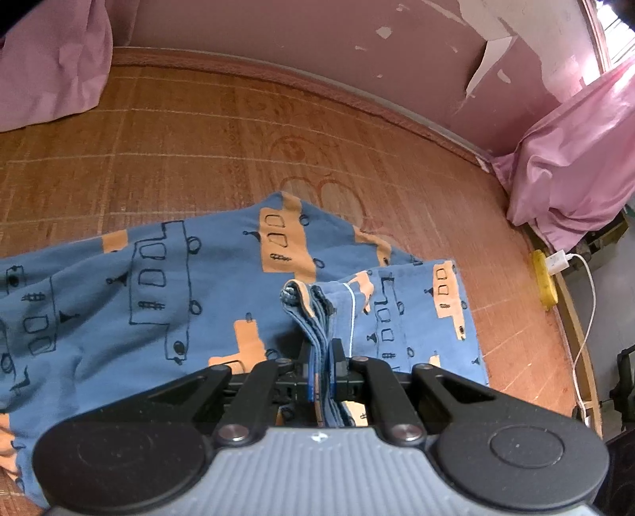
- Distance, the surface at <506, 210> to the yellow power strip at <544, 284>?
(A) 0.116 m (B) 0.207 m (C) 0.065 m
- (B) 0.207 m
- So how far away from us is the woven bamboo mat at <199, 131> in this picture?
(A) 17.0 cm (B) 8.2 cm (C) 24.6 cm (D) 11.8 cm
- (C) 24.6 cm
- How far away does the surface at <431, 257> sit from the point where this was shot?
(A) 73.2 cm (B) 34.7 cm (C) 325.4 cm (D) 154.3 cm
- (B) 34.7 cm
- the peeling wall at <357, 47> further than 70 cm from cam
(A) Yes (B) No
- (B) No
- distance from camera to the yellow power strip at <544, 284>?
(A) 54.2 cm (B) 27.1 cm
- (A) 54.2 cm
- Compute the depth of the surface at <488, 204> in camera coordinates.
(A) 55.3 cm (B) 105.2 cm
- (A) 55.3 cm
